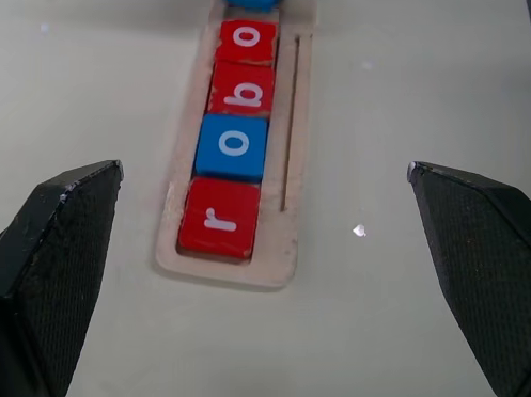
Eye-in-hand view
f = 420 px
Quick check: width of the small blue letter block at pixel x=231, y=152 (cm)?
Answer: 3.0 centimetres.
